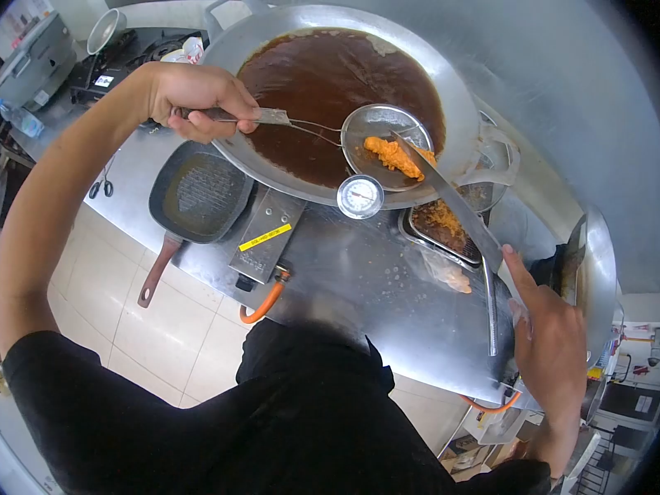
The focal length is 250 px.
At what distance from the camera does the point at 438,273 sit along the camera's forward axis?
1.952ft

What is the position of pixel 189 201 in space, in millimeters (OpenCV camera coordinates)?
(-340, -116, 543)

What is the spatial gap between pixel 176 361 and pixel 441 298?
59.86 inches

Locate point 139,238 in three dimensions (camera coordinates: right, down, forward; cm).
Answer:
(-47.2, -2.6, 50.0)

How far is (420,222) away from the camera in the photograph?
597mm

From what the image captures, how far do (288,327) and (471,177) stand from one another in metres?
0.464

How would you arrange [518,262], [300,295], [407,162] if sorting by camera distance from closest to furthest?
1. [518,262]
2. [407,162]
3. [300,295]

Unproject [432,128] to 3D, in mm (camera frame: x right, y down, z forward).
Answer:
(197, -224, 415)

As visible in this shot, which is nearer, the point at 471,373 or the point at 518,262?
the point at 518,262

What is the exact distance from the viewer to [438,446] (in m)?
1.420

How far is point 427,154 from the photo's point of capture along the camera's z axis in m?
0.335

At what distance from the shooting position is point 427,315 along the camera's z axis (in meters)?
0.622

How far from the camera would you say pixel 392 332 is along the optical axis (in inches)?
23.48

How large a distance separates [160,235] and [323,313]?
43.1 cm

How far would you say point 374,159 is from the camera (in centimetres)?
38.4

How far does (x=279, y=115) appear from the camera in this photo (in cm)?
24.9

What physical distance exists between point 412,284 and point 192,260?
545 millimetres

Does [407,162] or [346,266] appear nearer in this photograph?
[407,162]

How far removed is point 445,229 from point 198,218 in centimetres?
60.3

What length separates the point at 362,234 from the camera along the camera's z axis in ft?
1.983

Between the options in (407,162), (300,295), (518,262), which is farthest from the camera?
(300,295)

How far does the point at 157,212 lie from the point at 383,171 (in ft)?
1.709
